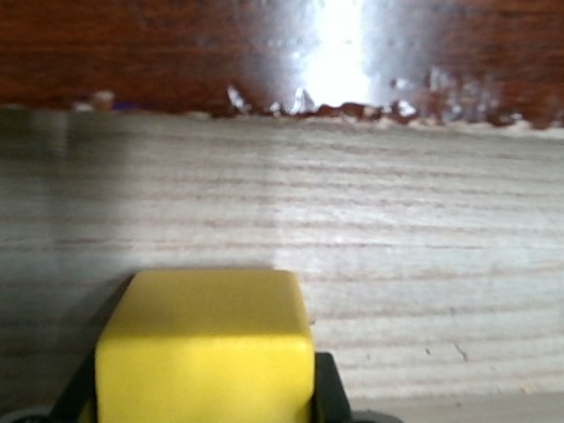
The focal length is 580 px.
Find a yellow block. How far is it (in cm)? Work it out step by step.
Position in the image: (205, 365)
Opposite edges: (98, 399), (309, 399)
Size in pixels = 309 - 98 = 211 px
Real size ≈ 4.7 cm
Depth = focal length · real size / size in pixels = 580 · 4.7 / 211 = 12.9 cm
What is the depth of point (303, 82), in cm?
9.6
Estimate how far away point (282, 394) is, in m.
0.130
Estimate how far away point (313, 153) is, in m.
0.182
